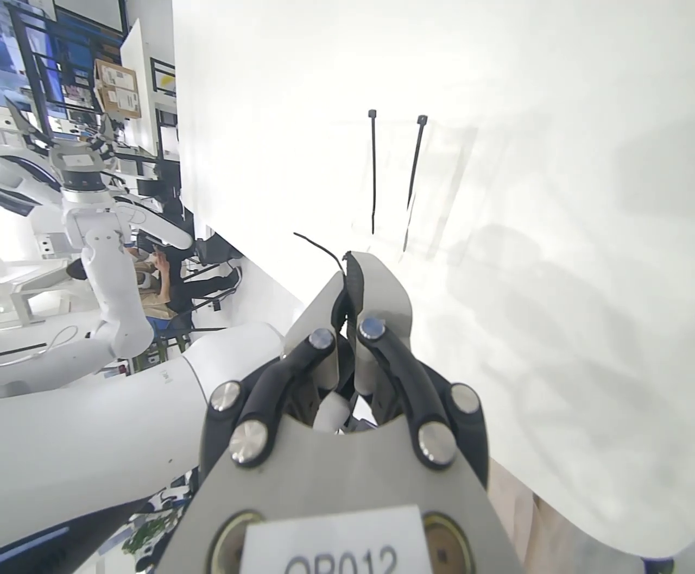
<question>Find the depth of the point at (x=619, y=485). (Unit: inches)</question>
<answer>Approximately 5.3 in</answer>
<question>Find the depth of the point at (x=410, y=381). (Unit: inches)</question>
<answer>Approximately 2.7 in</answer>
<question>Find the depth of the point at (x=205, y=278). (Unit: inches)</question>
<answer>Approximately 107.2 in</answer>
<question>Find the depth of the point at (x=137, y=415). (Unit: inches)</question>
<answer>Approximately 15.5 in</answer>
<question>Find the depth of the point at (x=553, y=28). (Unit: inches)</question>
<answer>Approximately 5.1 in</answer>
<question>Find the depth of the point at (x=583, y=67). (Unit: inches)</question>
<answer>Approximately 4.9 in</answer>
